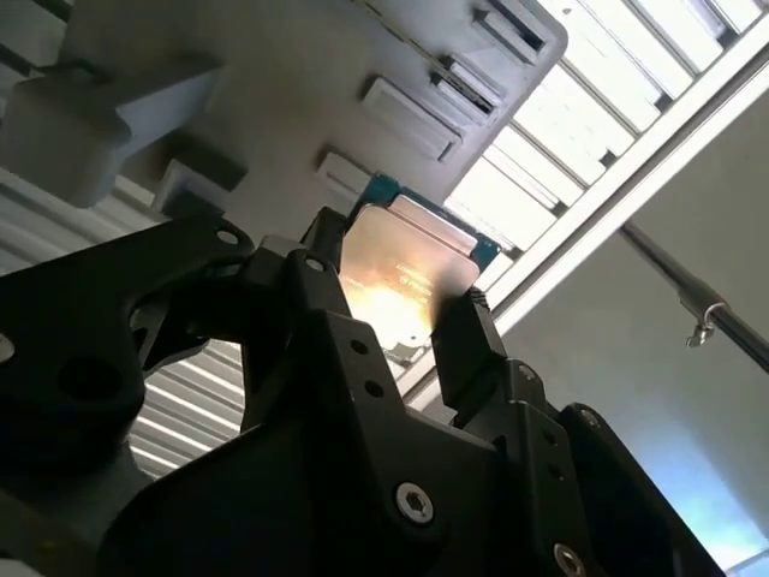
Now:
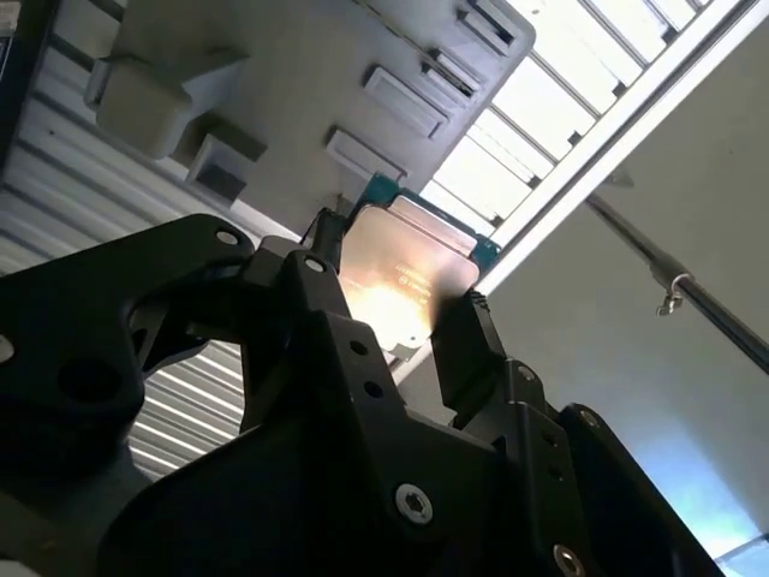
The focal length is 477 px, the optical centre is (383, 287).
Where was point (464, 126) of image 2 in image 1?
[480, 146]
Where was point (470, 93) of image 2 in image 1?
[489, 109]
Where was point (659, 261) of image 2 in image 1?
[690, 288]
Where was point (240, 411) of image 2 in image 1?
hidden
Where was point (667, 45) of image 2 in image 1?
[724, 50]
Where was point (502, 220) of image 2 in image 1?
[522, 252]
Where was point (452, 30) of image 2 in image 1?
[468, 33]
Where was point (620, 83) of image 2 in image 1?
[665, 95]
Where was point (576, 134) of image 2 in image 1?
[609, 153]
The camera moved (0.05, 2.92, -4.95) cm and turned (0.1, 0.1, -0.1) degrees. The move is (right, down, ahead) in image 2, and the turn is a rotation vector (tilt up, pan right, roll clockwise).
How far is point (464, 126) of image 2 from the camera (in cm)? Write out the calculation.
In image 1: (480, 146)
Lens distortion: small
Corrected for the turn = (480, 146) rotated by (-0.1, -0.1, 0.1) degrees = (479, 147)
Parallax in y = 147 − 126 = 21 px
Pixels from centre = 147 − 287 = -140 px
Depth = (focal length × move down − pixels from centre × move ahead) / parallax = (477 × 2.92 − (-140) × (-4.95)) / 21 = (1392.84 − 693) / 21 = 699.84 / 21 = 33.3 cm
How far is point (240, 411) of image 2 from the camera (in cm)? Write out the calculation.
In image 1: hidden, so can't triangulate
Depth ≈ 47.3 cm
